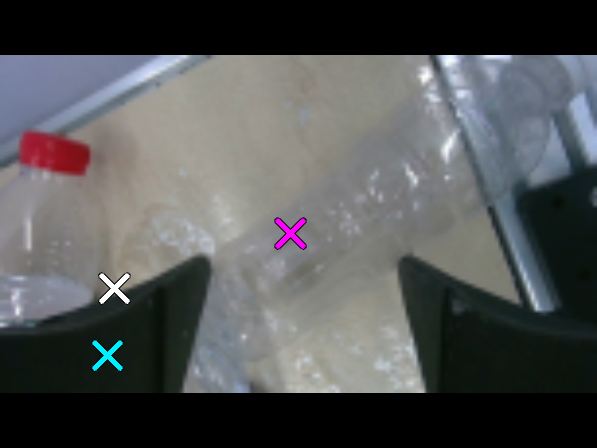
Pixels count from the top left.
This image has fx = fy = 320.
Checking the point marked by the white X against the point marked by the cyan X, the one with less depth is the point marked by the cyan X.
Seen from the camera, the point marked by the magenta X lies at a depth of 7.0 inches.
